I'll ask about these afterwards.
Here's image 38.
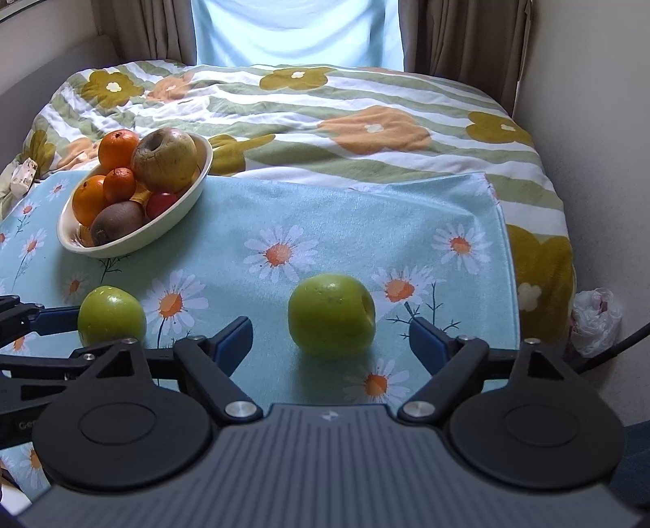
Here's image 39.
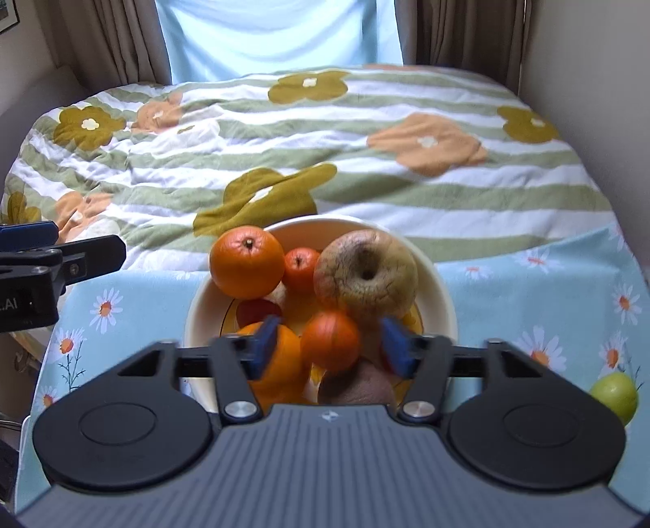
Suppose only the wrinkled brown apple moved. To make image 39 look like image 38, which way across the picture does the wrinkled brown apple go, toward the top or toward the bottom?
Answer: toward the top
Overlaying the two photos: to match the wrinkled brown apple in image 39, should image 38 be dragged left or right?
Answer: right
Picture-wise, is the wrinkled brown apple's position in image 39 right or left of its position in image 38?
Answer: right
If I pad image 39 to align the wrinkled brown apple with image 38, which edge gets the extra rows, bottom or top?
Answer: bottom
